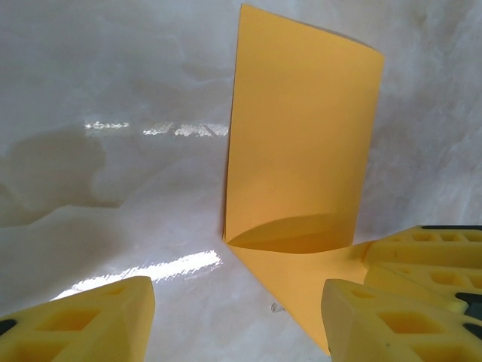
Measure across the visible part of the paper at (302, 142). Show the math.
Physical span ~ 14.6 cm
Edge pixels: (288, 310), (312, 27)
Span in the image = sqrt((312 - 288)**2 + (310 - 27)**2) = 284 px
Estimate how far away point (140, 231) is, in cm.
11.0
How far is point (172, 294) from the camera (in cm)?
12.3
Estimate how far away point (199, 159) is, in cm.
11.6
